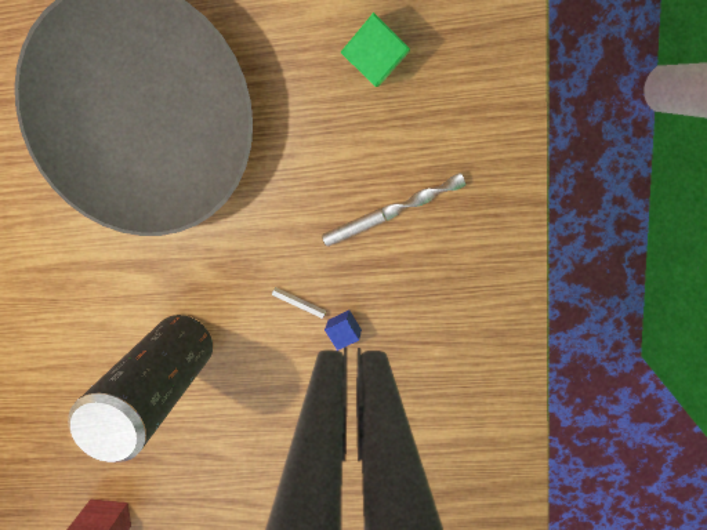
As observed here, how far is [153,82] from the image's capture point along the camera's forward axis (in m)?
0.408

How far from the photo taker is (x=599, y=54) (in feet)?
3.025

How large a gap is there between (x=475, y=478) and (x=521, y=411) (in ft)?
0.260

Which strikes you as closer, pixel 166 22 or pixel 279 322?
pixel 166 22

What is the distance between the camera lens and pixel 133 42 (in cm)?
39.9

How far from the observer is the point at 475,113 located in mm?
394

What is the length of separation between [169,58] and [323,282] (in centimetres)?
20.5

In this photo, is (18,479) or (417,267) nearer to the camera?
(417,267)

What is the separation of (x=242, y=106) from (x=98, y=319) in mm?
238

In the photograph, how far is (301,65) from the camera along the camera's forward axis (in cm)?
39.7

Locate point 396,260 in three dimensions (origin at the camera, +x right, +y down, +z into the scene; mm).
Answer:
(35, -4, 436)

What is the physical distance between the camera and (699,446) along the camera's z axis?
1133 mm

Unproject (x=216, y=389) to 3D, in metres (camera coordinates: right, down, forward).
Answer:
(-0.124, 0.113, 0.494)

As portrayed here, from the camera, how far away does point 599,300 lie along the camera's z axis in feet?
3.469

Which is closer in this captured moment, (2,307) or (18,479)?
(2,307)

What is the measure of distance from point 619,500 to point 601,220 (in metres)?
0.639

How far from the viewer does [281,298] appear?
450 millimetres
